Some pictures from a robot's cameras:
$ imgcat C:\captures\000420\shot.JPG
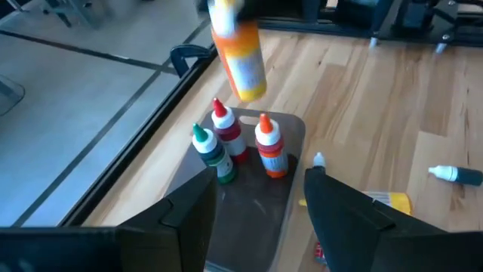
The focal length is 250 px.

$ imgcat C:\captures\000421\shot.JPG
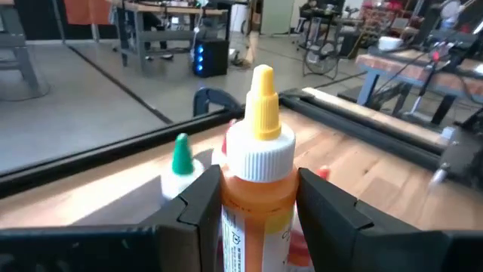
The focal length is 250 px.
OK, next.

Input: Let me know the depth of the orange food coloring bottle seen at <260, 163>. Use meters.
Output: approximately 0.087 m
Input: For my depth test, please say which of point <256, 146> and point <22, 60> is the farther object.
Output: point <22, 60>
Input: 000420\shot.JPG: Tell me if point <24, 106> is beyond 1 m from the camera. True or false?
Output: true
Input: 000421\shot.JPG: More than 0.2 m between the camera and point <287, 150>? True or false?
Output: false
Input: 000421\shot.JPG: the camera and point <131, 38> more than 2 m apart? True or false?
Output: true
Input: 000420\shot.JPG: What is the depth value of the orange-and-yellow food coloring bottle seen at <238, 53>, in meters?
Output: approximately 0.181 m
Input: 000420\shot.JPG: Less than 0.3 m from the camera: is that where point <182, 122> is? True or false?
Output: false
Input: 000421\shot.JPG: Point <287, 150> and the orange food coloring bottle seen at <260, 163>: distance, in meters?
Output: approximately 0.011 m
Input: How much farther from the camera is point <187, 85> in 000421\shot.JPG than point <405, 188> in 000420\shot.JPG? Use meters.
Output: 2.770 m
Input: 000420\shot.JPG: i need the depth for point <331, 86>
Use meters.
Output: approximately 0.437 m
